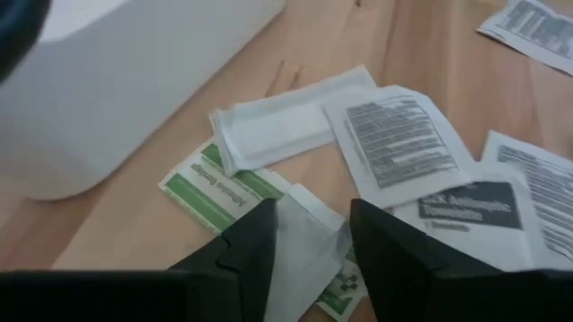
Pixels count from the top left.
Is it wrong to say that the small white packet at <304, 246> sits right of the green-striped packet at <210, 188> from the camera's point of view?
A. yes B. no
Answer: B
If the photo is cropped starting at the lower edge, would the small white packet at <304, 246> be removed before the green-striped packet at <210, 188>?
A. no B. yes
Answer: B
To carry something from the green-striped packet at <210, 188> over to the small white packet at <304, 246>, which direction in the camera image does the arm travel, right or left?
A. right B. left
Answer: A
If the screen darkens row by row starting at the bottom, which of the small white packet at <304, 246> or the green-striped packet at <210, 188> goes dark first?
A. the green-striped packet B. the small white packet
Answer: B
